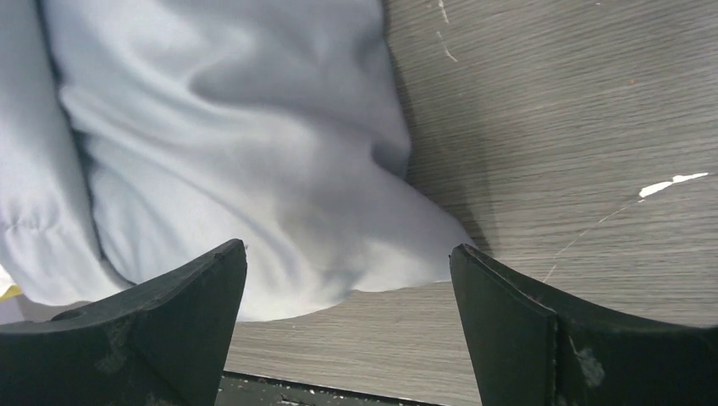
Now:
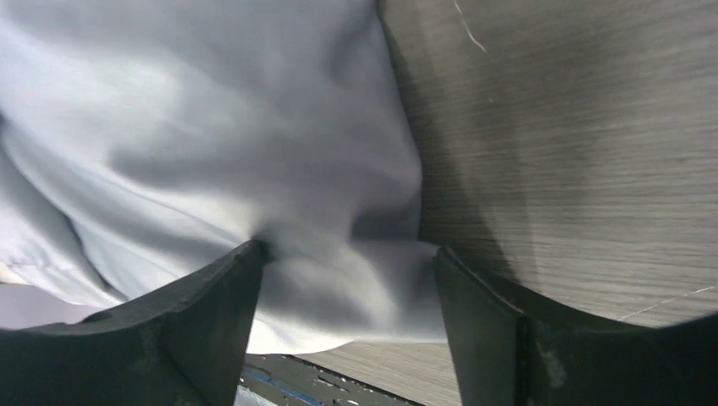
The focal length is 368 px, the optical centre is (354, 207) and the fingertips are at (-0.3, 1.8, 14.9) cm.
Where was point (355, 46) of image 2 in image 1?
[371, 52]
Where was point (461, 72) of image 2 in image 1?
[439, 76]
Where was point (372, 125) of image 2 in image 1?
[381, 104]
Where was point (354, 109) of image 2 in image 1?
[372, 86]
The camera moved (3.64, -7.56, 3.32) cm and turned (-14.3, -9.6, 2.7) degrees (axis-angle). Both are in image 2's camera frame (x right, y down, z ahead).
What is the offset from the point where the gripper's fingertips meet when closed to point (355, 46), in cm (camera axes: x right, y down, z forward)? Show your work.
Same point in image 1: (371, 52)
Lens distortion: small
Without the rotation = (371, 52) rotated by (14.3, 9.6, -2.7) degrees = (431, -80)
Shift in y = -80 − 46 = -126 px
Pixels from centre = -80 − 207 = -287 px
Depth = (focal length × move down − pixels from centre × move ahead) / shift = (368 × (-7.56) − (-287) × 3.32) / (-126) = (-2782.08 − (-952.84)) / (-126) = -1829.24 / (-126) = 14.5 cm
Right of the camera = (x − centre x) × depth / focal length = (355 − 354) × 14.5 / 368 = 0.0 cm
Down from the camera = (y − centre y) × depth / focal length = (46 − 207) × 14.5 / 368 = -6.3 cm
From the fingertips = (right, down, depth) − fingertips = (0.0, -6.3, 14.5) − (-0.3, 1.8, 14.9) = (0.3, -8.1, -0.4) cm
Between the fingers? no
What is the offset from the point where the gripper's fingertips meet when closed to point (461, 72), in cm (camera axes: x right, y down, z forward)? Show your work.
Same point in image 1: (439, 76)
Lens distortion: small
Without the rotation = (439, 76) rotated by (14.3, 9.6, -2.7) degrees = (515, -59)
Shift in y = -59 − 72 = -131 px
Pixels from centre = -59 − 207 = -266 px
Depth = (focal length × move down − pixels from centre × move ahead) / shift = (368 × (-7.56) − (-266) × 3.32) / (-131) = (-2782.08 − (-883.12)) / (-131) = -1898.96 / (-131) = 14.5 cm
Right of the camera = (x − centre x) × depth / focal length = (461 − 354) × 14.5 / 368 = 4.2 cm
Down from the camera = (y − centre y) × depth / focal length = (72 − 207) × 14.5 / 368 = -5.3 cm
From the fingertips = (right, down, depth) − fingertips = (4.2, -5.3, 14.5) − (-0.3, 1.8, 14.9) = (4.5, -7.1, -0.4) cm
Between the fingers? no
